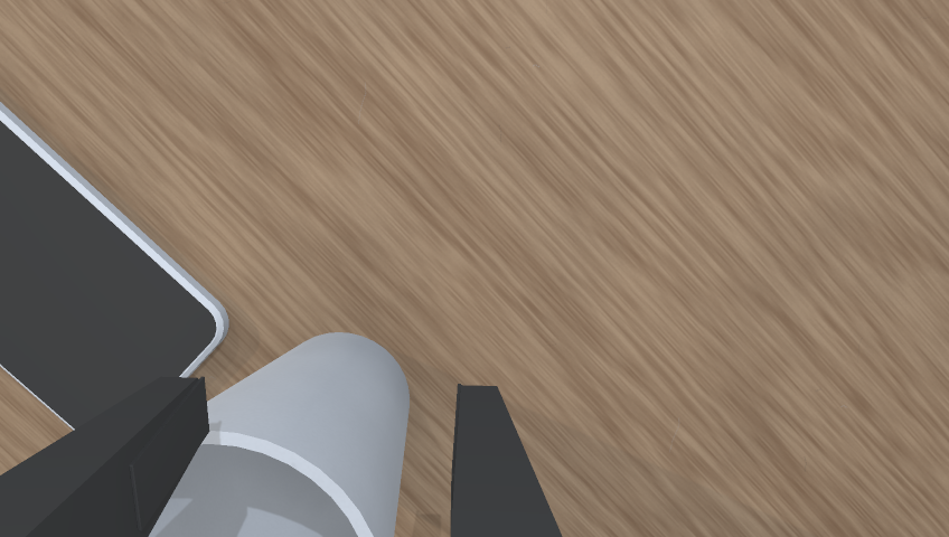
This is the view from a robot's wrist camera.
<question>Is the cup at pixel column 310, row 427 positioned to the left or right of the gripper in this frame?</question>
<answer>left</answer>
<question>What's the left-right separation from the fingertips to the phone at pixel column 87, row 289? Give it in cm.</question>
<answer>left by 11.2cm</answer>
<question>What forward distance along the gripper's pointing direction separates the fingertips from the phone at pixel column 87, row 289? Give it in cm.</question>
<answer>~12.5cm</answer>
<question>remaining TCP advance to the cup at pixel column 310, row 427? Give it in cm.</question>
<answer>~3.0cm</answer>
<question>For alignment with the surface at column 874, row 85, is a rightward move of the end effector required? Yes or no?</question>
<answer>yes</answer>
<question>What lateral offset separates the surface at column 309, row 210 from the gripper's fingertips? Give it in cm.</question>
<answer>left by 3.4cm</answer>
